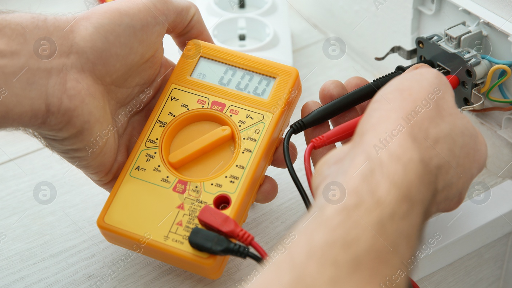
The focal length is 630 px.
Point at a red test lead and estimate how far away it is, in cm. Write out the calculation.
Location: (227, 228)
Edge pixels: (200, 210), (267, 255)
Size in the image = sqrt((267 - 200)^2 + (255 - 210)^2) = 81 px
Real size ≈ 4.0 cm
Depth = focal length * real size / size in the image = 630 * 4.0 / 81 = 31.1 cm
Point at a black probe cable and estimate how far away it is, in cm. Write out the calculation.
Location: (333, 112)
Edge pixels: (286, 162), (428, 60)
Size in the image = sqrt((428 - 286)^2 + (162 - 60)^2) = 175 px
Real size ≈ 9.7 cm
Depth = focal length * real size / size in the image = 630 * 9.7 / 175 = 34.9 cm
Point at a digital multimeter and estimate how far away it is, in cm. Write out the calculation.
Location: (200, 152)
Edge pixels: (137, 252), (261, 59)
Size in the image = sqrt((261 - 137)^2 + (252 - 59)^2) = 229 px
Real size ≈ 12.5 cm
Depth = focal length * real size / size in the image = 630 * 12.5 / 229 = 34.4 cm
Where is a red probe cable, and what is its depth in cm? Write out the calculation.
Location: (343, 136)
Edge pixels: (304, 157), (454, 75)
Size in the image = sqrt((454 - 304)^2 + (157 - 75)^2) = 171 px
Real size ≈ 9.1 cm
Depth = focal length * real size / size in the image = 630 * 9.1 / 171 = 33.5 cm
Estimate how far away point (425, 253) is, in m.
0.343
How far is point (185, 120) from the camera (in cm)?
35.7
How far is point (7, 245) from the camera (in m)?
0.365
